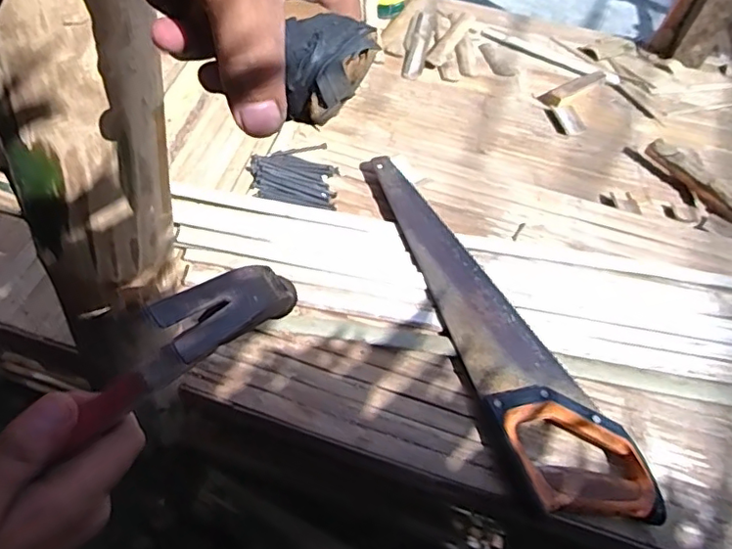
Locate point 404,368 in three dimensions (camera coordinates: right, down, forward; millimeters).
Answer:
(40, 104, 649)

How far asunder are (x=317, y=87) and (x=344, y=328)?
47.5cm

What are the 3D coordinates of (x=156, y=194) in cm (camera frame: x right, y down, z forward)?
(-14.6, -5.6, 38.2)

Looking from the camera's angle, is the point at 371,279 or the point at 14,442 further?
the point at 371,279

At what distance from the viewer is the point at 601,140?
1.774 metres

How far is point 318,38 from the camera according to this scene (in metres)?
0.203

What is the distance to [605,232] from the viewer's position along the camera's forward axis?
85.4 cm

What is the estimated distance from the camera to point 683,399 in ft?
2.262

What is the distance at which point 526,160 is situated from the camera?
5.474 feet

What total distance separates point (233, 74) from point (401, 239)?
22.63 inches

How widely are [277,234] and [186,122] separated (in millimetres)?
238

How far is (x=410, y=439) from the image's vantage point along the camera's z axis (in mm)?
599

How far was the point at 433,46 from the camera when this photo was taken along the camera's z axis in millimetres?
1974

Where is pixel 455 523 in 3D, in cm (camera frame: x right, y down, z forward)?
(18.6, 53.3, 128.5)

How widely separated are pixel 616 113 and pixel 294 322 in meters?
1.581

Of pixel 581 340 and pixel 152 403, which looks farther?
pixel 581 340

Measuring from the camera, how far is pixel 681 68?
2091 millimetres

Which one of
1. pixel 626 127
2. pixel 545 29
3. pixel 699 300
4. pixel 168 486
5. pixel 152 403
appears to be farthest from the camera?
pixel 545 29

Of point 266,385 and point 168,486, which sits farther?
point 168,486

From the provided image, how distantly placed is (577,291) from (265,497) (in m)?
0.845

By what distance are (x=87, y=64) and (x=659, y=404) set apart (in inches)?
26.01

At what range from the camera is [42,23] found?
0.255 m

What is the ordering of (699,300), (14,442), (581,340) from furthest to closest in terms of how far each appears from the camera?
(699,300) > (581,340) > (14,442)
